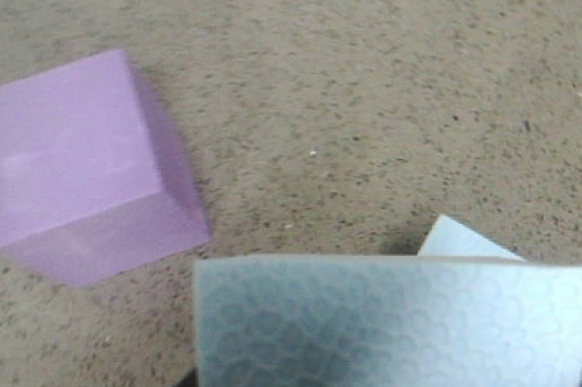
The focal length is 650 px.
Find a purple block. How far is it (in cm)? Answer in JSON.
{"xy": [89, 196], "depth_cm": 22.2}
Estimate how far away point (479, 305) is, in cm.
9.5
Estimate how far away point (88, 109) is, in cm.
23.1
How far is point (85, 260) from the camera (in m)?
0.253
